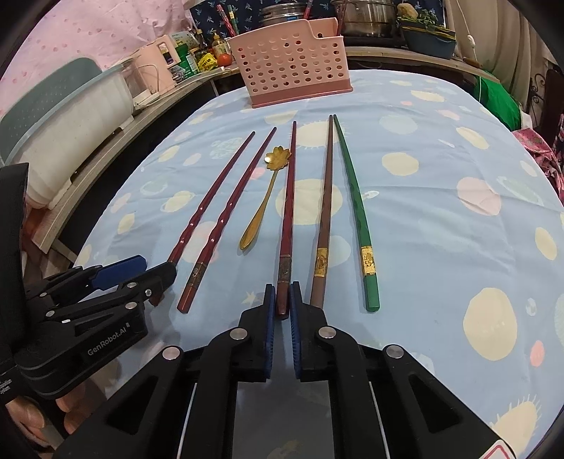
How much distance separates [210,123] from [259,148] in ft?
0.652

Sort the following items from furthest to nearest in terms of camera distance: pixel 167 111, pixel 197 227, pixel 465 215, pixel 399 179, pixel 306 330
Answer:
pixel 167 111 > pixel 197 227 > pixel 399 179 > pixel 465 215 > pixel 306 330

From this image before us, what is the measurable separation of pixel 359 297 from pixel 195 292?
4.33 inches

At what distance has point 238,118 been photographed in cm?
33.0

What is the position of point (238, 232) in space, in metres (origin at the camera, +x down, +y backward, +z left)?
(-0.003, -0.168, 0.035)

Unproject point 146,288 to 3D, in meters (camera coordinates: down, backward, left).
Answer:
(0.033, -0.116, 0.087)

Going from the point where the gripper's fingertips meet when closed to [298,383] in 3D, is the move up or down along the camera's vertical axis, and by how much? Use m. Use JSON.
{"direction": "down", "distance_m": 0.040}

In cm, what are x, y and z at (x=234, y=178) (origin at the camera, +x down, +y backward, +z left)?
(-5.9, -21.4, 5.0)

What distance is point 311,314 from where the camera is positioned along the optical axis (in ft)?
0.290

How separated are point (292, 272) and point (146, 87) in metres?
0.832

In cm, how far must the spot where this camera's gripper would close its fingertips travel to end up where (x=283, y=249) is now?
3.3

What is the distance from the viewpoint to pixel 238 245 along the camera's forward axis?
0.160 m

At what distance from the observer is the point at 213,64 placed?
30.76 inches

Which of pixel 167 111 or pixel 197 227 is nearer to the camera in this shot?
pixel 197 227

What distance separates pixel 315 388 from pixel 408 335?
0.056 metres

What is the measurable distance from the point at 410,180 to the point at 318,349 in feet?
0.499

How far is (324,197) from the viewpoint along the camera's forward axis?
0.540 ft

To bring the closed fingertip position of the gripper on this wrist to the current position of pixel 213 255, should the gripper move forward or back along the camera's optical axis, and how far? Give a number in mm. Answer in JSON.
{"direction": "forward", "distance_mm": 32}

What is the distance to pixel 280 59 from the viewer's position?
0.265 m

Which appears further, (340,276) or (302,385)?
(340,276)

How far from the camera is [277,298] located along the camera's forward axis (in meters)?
0.124

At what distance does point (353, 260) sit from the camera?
0.130 m

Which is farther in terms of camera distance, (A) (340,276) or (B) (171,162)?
(B) (171,162)

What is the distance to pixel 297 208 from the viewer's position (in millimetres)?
168

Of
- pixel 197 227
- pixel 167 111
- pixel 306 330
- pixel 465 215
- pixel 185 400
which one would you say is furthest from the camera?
pixel 167 111

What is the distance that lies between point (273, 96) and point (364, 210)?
297 millimetres

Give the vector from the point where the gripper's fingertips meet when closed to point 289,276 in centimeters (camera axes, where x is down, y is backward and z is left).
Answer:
(-1.3, -0.3, -0.3)
